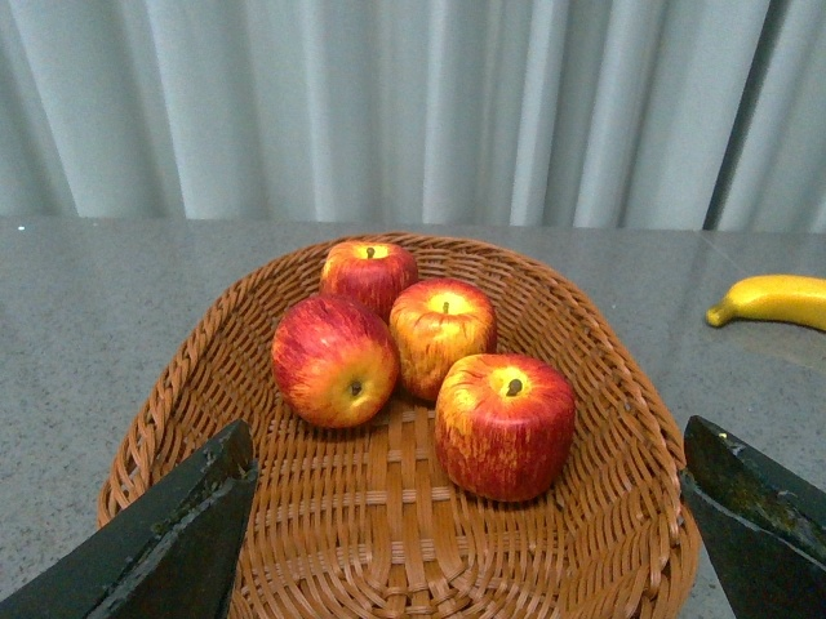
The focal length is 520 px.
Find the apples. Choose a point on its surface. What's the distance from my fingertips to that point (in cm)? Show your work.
Where the fingertips would meet: pixel (457, 425), depth ~ 10.2 cm
Apples: pixel (503, 427), depth ~ 22.9 cm
Forward = object depth - fingertip depth = 22.9 - 10.2 = 12.7 cm
Right of the fingertips ~ 3.2 cm
Down from the fingertips ~ 2.8 cm
Straight-line distance = sqrt(forward**2 + right**2 + down**2) = sqrt(12.7**2 + 3.2**2 + 2.8**2) = 13.4 cm
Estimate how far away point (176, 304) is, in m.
0.457
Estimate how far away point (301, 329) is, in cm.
27.1
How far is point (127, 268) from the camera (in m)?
0.524
